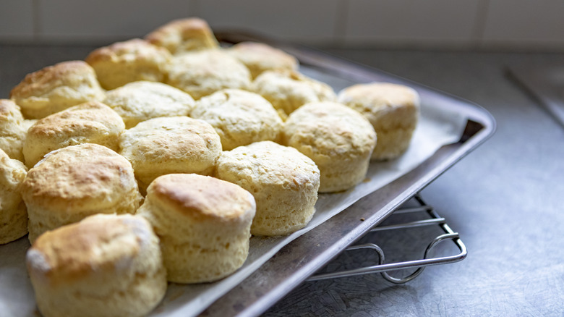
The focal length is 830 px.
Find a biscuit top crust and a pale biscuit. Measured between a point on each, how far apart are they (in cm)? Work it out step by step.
Biscuit top crust: at (88, 247), depth ~ 39.6 cm
Pale biscuit: at (78, 187), depth ~ 43.3 cm
Offset across the image ~ 3.1 cm
Depth offset = 43.3 - 39.6 = 3.7 cm
Distance = sqrt(offset across the image**2 + depth offset**2) = sqrt(3.1**2 + 3.7**2) = 4.8 cm
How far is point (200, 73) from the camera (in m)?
0.591
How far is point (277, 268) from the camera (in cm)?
45.0
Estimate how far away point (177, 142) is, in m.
0.482
